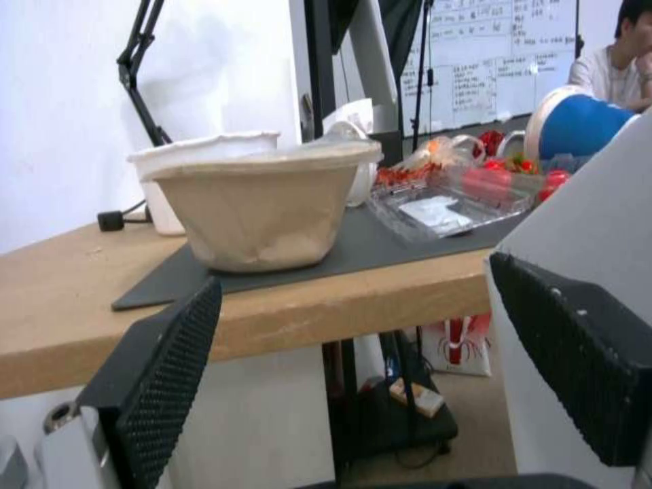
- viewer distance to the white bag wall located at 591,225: 110 millimeters
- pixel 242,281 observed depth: 238 millimeters
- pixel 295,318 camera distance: 195 millimeters
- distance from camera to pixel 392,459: 1093 millimeters
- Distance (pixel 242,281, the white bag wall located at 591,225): 199 millimeters
